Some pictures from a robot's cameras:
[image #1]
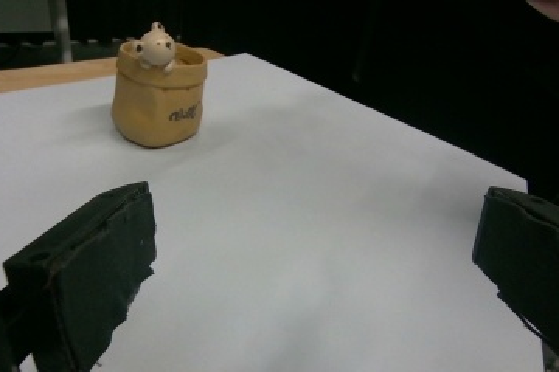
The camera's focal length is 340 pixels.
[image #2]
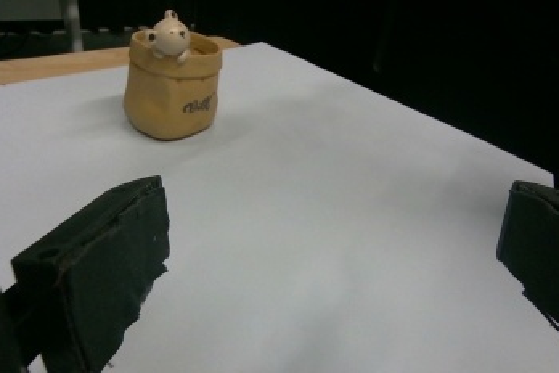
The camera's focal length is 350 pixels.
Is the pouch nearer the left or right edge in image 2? left
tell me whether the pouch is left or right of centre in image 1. left
